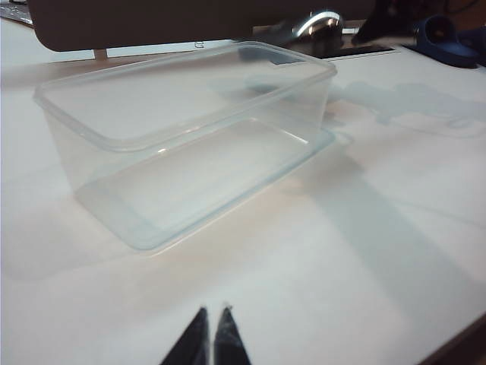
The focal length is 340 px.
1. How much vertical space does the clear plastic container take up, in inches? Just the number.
4.1
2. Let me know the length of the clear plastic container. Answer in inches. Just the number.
11.6
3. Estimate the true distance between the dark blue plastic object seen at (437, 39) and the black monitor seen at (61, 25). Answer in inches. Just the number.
33.3
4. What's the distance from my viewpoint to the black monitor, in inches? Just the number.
23.5
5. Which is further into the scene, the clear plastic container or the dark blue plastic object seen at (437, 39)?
dark blue plastic object
